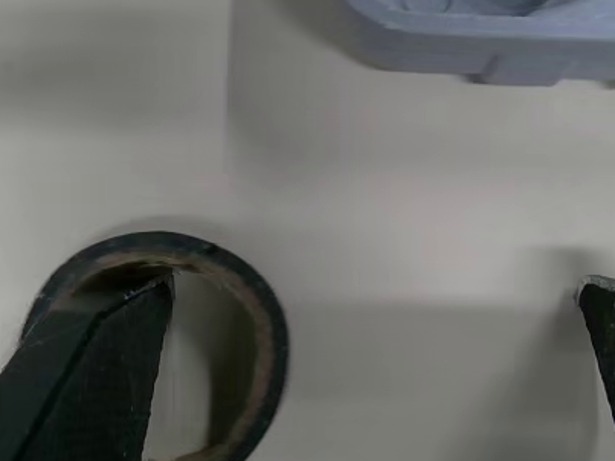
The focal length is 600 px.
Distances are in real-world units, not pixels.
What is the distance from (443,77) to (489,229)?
0.03 m

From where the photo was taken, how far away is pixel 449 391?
0.10m

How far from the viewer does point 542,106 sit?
0.343ft

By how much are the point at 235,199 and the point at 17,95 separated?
43 mm

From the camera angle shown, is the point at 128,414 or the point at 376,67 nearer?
the point at 128,414

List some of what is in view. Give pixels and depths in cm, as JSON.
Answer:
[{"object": "tape roll", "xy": [243, 374], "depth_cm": 9.9}]

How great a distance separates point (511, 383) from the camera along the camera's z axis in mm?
99

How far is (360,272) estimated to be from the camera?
0.10 m

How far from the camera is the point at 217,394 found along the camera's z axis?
0.322 feet

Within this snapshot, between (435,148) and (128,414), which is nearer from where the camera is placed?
(128,414)

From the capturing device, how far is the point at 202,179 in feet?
0.34

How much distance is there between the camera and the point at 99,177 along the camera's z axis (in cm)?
10.3

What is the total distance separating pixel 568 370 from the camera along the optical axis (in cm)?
9.9

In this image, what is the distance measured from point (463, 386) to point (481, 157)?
39 mm

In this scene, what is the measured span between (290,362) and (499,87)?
5.9 centimetres

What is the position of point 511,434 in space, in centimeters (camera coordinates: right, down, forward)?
(3.4, 3.4, 9.7)

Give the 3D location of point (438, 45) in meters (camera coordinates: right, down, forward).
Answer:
(0.020, -0.029, 0.094)
